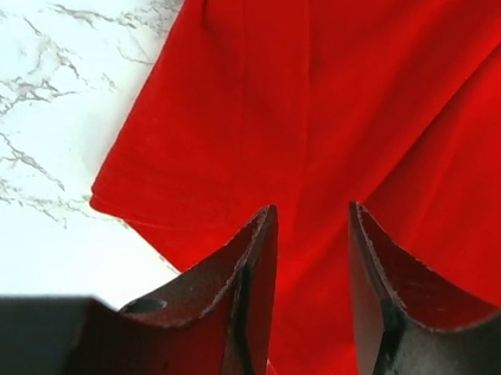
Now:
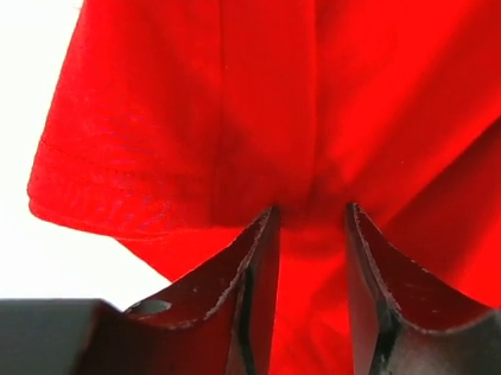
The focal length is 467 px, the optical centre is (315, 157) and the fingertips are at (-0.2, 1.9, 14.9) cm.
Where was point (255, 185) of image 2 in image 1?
[255, 192]
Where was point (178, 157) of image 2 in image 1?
[208, 167]
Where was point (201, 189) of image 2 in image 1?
[221, 193]
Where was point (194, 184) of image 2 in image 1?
[216, 188]
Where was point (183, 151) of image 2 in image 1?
[207, 164]
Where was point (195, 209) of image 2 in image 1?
[215, 208]
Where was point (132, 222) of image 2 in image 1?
[168, 214]
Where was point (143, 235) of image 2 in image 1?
[175, 225]
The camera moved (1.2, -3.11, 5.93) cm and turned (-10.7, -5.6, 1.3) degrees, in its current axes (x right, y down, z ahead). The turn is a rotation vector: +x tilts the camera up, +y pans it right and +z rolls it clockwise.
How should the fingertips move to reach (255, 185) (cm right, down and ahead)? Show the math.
In image 1: (255, 192)
Lens distortion: small
Without the rotation = (255, 192) rotated by (10.7, 5.6, -1.3) degrees = (301, 105)
Parallax in y = 105 - 185 = -80 px
Pixels from centre = 105 - 157 = -52 px
Depth = (focal length × move down - pixels from centre × move ahead) / parallax = (467 × (-3.11) - (-52) × 5.93) / (-80) = (-1452.37 - (-308.36)) / (-80) = -1144.01 / (-80) = 14.3 cm
Right of the camera = (x - centre x) × depth / focal length = (255 - 315) × 14.3 / 467 = -1.8 cm
Down from the camera = (y - centre y) × depth / focal length = (185 - 157) × 14.3 / 467 = 0.9 cm
From the fingertips = (right, down, depth) - fingertips = (-1.8, 0.9, 14.3) - (-0.2, 1.9, 14.9) = (-1.6, -1.0, -0.6) cm
Is that point where the fingertips would close? maybe
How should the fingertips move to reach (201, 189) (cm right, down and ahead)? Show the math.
In image 1: (221, 193)
Lens distortion: small
Without the rotation = (221, 193) rotated by (10.7, 5.6, -1.3) degrees = (267, 107)
Parallax in y = 107 - 189 = -82 px
Pixels from centre = 107 - 157 = -50 px
Depth = (focal length × move down - pixels from centre × move ahead) / parallax = (467 × (-3.11) - (-50) × 5.93) / (-82) = (-1452.37 - (-296.5)) / (-82) = -1155.87 / (-82) = 14.1 cm
Right of the camera = (x - centre x) × depth / focal length = (201 - 315) × 14.1 / 467 = -3.4 cm
Down from the camera = (y - centre y) × depth / focal length = (189 - 157) × 14.1 / 467 = 1.0 cm
From the fingertips = (right, down, depth) - fingertips = (-3.4, 1.0, 14.1) - (-0.2, 1.9, 14.9) = (-3.2, -0.9, -0.8) cm
Is that point where the fingertips would close? maybe
